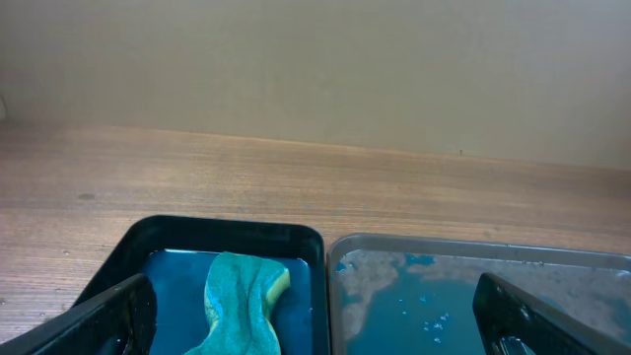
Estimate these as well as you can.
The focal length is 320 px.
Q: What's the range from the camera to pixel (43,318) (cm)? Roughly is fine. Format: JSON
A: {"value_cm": 26}
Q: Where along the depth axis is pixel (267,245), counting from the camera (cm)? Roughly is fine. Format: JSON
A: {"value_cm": 34}
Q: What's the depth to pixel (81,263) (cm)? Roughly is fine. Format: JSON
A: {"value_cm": 31}
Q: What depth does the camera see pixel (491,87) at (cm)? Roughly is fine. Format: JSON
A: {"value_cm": 58}
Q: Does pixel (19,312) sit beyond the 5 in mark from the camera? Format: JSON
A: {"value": true}
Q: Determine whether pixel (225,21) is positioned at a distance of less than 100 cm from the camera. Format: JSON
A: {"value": true}
